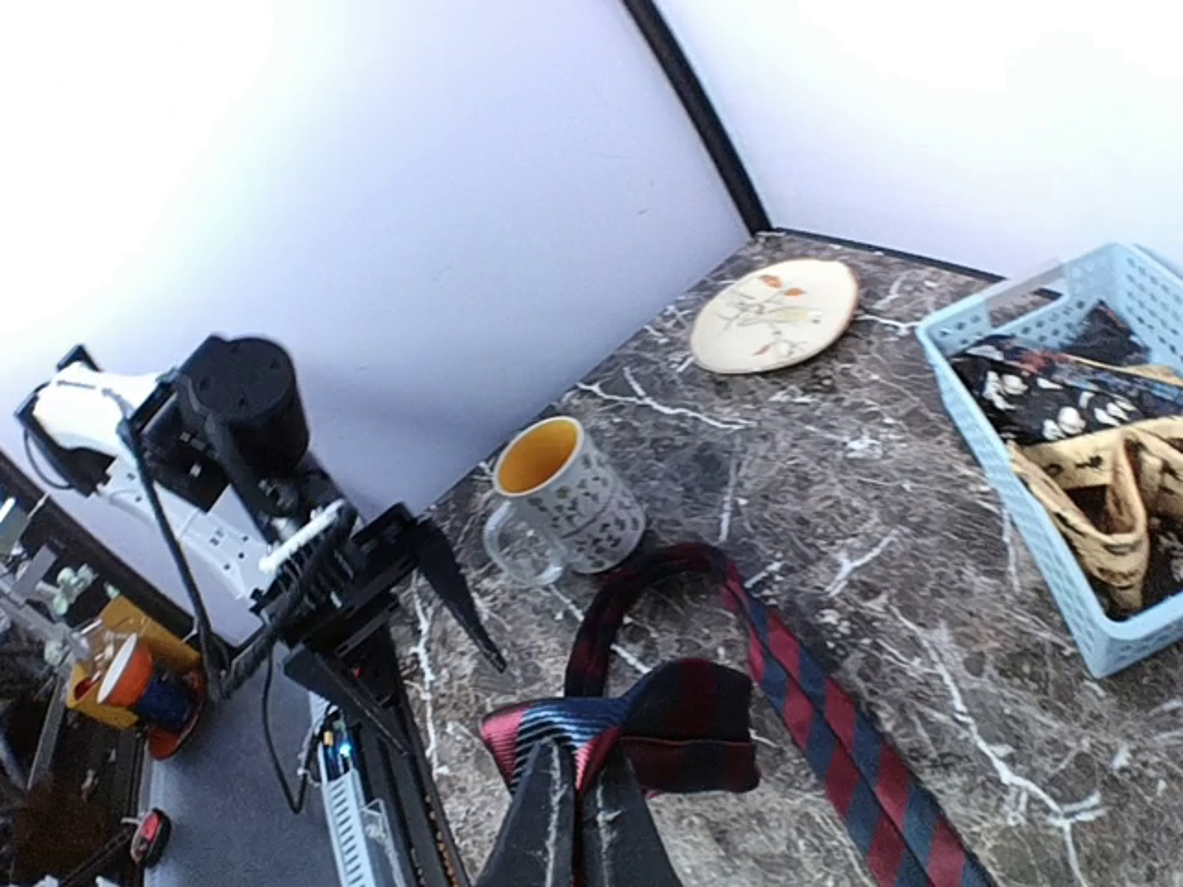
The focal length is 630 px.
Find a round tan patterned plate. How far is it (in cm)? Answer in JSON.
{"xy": [786, 313], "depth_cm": 65.8}
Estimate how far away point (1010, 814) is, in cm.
24.8
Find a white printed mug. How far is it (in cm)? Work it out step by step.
Pixel: (568, 512)
Opposite edges: (505, 449), (596, 572)
Span in pixels = sqrt((596 - 505)**2 + (572 - 449)**2) = 153 px
Physical span ~ 13.4 cm
Distance = focal length * physical span / span in pixels = 630 * 13.4 / 153 = 55.2 cm
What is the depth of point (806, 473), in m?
0.508
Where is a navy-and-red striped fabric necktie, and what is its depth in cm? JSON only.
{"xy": [884, 830], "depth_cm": 28.3}
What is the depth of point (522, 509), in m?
0.509
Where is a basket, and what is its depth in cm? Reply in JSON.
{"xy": [1111, 638], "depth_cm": 22.0}
